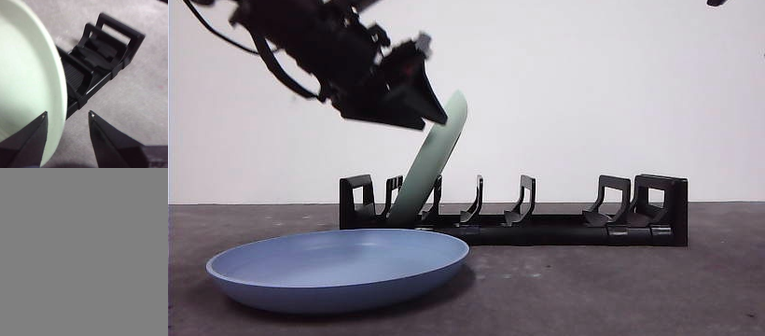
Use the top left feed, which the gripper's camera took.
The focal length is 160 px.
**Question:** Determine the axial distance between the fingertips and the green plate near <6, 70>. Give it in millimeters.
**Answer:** 80 mm

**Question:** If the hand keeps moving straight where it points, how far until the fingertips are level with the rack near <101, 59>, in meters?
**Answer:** 0.243 m

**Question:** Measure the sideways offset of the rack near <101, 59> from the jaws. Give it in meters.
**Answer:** Right: 0.074 m

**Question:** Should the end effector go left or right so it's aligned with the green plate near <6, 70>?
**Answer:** Left

